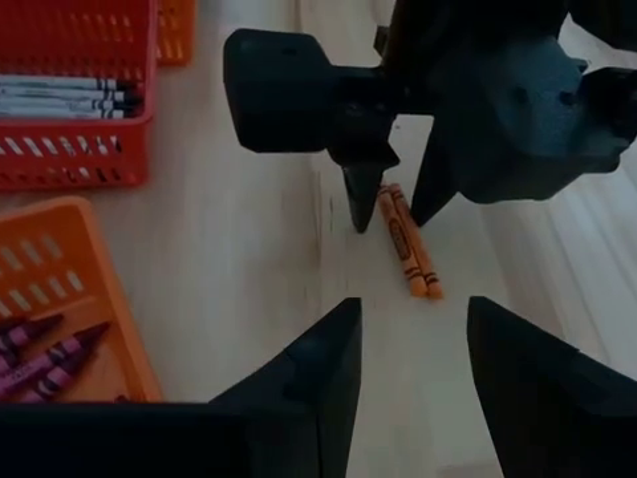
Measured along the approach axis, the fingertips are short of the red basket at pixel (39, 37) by 7 inches.
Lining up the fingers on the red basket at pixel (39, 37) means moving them 8 inches to the left and 3 inches up.
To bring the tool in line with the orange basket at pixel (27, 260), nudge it left.
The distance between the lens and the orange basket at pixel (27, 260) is 7 inches.
